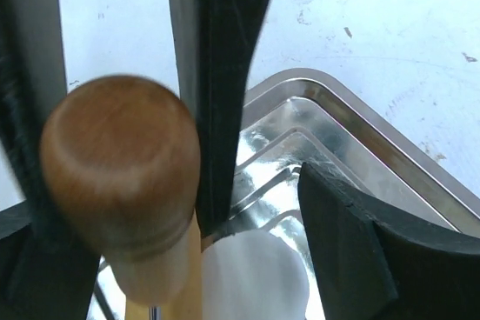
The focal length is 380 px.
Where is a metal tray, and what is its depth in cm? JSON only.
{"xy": [310, 123], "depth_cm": 27.6}
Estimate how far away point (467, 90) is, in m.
0.273
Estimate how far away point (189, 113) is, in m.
0.070
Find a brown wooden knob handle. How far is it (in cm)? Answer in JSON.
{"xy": [120, 154], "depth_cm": 6.2}
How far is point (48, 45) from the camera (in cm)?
8.4
